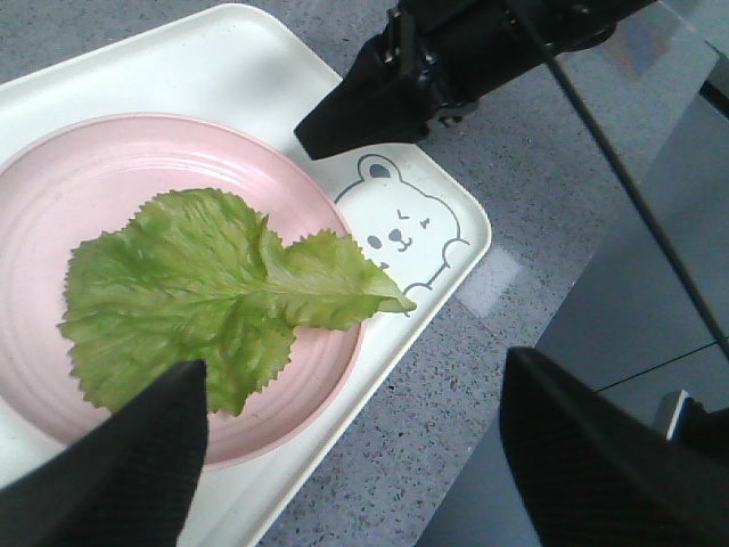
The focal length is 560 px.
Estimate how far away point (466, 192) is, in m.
0.411
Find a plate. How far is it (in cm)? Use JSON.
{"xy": [76, 185], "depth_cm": 31.2}
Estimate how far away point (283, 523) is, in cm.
26.7
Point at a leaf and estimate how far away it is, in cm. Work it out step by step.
Pixel: (196, 279)
Opposite edges: (77, 377), (313, 234)
Apparent size = √((313 - 77)² + (377 - 234)²) = 276 px
True size ≈ 13.6 cm
Distance = focal length × true size / apparent size = 560 × 13.6 / 276 = 27.6 cm
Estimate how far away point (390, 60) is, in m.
0.265
